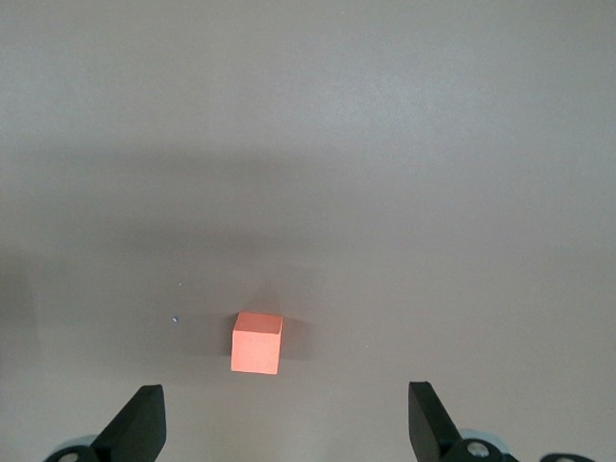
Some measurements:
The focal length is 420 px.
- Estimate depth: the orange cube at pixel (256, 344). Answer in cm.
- 54.3cm
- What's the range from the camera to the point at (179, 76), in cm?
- 52.0cm
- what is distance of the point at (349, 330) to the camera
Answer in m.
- 0.601m
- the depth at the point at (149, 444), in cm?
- 13.5cm
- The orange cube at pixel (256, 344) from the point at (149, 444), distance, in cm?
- 41.6cm
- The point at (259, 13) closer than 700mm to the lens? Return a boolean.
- true
